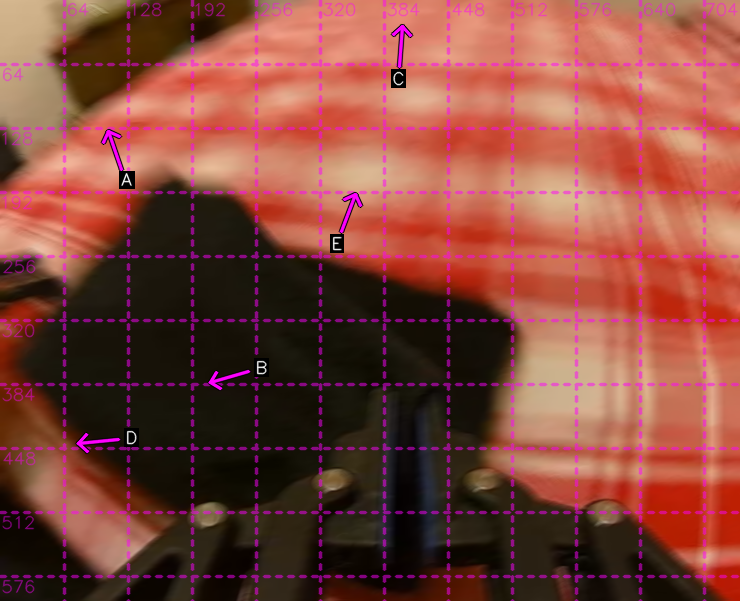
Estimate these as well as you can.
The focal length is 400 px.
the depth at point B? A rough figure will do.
about 18 centimetres
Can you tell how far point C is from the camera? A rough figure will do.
about 69 centimetres
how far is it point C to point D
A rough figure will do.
about 85 centimetres
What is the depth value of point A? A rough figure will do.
about 51 centimetres
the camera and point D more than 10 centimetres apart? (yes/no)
yes
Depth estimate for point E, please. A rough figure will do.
about 31 centimetres
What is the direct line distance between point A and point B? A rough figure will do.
about 58 centimetres
